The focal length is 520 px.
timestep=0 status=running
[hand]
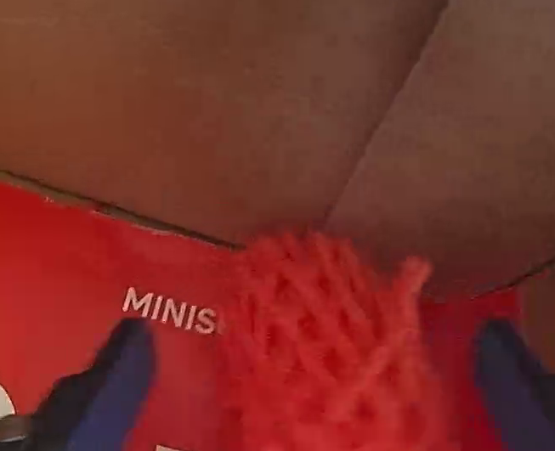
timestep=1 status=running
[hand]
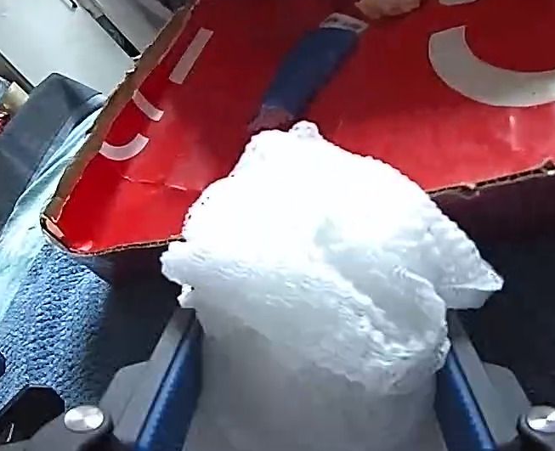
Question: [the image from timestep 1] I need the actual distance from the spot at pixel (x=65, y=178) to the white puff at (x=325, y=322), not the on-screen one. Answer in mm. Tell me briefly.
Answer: Best guess: 236 mm.

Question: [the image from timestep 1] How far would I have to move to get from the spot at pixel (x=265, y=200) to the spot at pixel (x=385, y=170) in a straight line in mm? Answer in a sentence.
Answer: They're about 28 mm apart.

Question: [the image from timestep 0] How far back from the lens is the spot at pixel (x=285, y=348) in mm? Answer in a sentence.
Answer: That's 132 mm.

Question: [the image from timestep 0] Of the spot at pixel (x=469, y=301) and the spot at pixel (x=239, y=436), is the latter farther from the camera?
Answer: No

